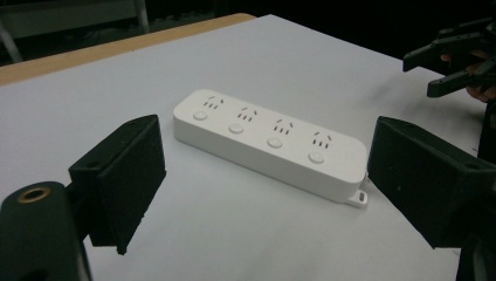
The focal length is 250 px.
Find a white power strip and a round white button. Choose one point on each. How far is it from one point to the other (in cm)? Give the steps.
White power strip: at (298, 152), depth ≈ 24.5 cm
Round white button: at (316, 156), depth ≈ 24.1 cm
Gap in the image plane ≈ 1.6 cm
Depth gap = 24.5 - 24.1 = 0.4 cm
Straight-line distance = √(gap in the image plane² + depth gap²) = √(1.6² + 0.4²) = 1.6 cm
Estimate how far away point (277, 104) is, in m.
0.361
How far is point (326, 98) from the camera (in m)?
0.386
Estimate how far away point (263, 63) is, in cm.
45.7
